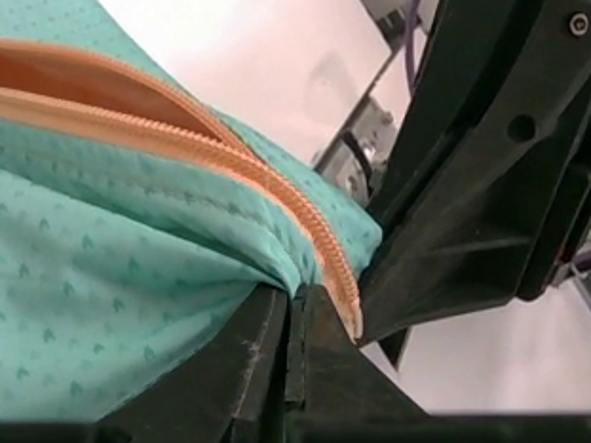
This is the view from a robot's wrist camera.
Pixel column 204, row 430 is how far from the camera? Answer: 79 mm
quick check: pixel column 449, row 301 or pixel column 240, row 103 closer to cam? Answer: Pixel column 449, row 301
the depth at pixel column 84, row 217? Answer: 152 mm
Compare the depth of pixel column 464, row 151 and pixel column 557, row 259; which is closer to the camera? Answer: Pixel column 464, row 151
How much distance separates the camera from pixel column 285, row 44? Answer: 522 mm
